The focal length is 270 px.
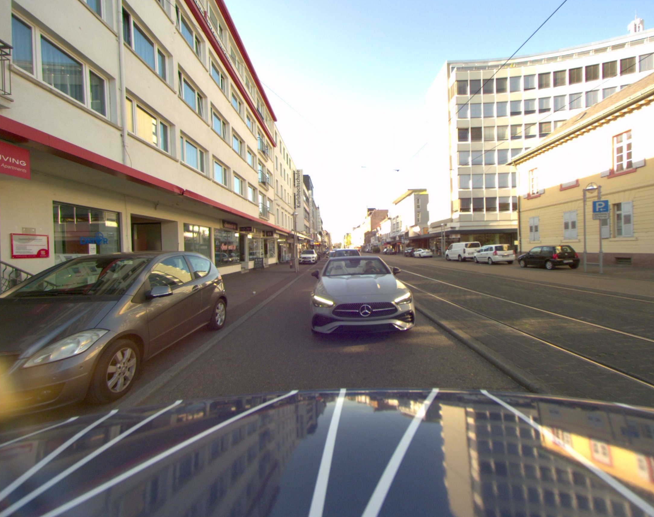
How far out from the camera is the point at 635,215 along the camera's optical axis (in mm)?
13961

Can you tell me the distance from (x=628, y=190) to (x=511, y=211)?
22.7 meters

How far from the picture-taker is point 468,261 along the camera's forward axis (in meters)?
26.8

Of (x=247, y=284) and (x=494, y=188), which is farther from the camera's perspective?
(x=494, y=188)

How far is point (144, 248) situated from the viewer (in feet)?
40.7

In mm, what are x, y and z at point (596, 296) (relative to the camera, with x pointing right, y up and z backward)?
(7906, -1115, -7543)

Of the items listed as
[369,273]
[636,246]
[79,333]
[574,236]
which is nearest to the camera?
[79,333]

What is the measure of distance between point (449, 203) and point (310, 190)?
127ft

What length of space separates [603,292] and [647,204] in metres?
9.94

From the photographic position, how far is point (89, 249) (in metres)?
7.71

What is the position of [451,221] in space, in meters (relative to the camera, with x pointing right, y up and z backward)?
(17.98, 5.31, -37.95)

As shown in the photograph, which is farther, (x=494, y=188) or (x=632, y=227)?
(x=494, y=188)

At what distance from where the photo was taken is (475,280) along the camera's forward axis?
12.1 metres

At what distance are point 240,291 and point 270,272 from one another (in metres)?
8.94

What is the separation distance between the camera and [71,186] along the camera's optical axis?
698 cm

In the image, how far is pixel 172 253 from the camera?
1162cm

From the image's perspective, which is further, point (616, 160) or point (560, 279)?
point (616, 160)

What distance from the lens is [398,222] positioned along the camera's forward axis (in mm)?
73929

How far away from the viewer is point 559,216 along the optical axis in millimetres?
19082

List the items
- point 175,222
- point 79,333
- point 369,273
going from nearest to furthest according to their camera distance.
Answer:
point 79,333
point 369,273
point 175,222

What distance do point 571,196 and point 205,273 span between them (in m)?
23.6

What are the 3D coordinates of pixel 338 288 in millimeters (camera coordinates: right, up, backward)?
(236, -558, -5164)

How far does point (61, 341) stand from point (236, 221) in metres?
14.1
